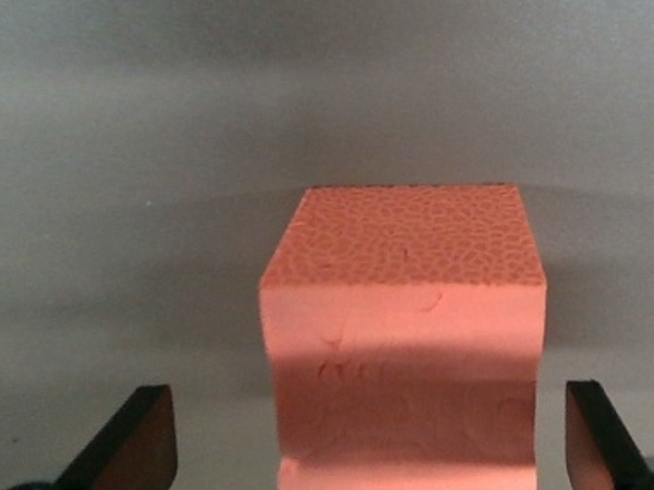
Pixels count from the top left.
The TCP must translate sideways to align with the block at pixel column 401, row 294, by 0.8 centimeters to the right.
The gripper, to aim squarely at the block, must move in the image up.
